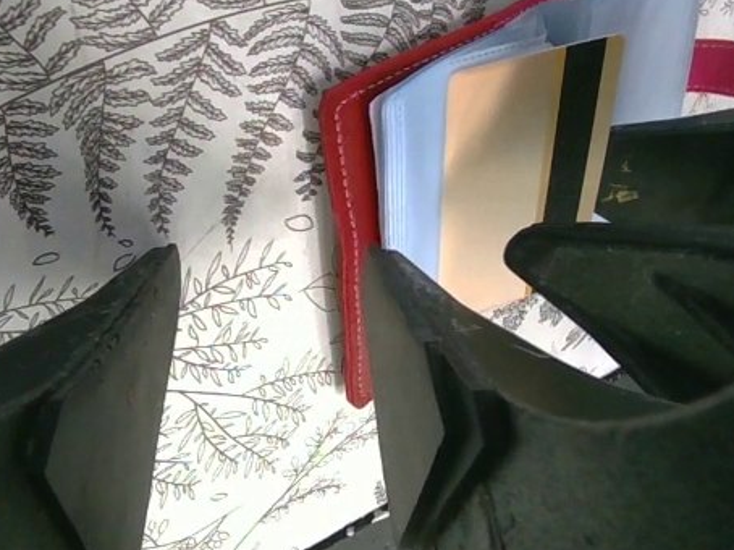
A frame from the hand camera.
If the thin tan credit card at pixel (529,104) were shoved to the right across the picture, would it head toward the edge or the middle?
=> the edge
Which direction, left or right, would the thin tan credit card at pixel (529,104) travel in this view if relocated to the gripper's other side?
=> left
